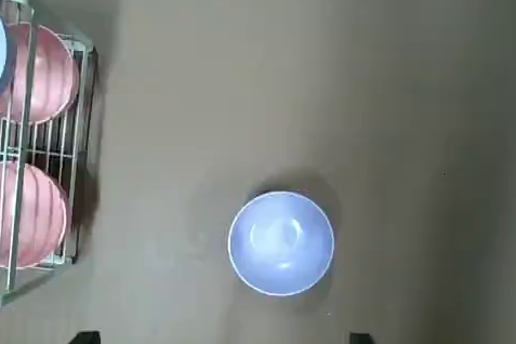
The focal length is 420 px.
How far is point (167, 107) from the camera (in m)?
0.588
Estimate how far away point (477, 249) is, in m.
0.599
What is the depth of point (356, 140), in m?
0.589
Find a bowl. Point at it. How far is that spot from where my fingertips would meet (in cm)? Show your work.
Where the fingertips would meet: at (227, 340), depth ≈ 15.6 cm
Bowl: at (280, 235), depth ≈ 58.9 cm
Ahead = object depth − fingertip depth = 58.9 − 15.6 = 43.3 cm
Right of the fingertips ≈ 5.2 cm
Down from the fingertips ≈ -0.7 cm
Distance = √(ahead² + right² + down²) = √(43.3² + 5.2² + (-0.7)²) = 43.6 cm
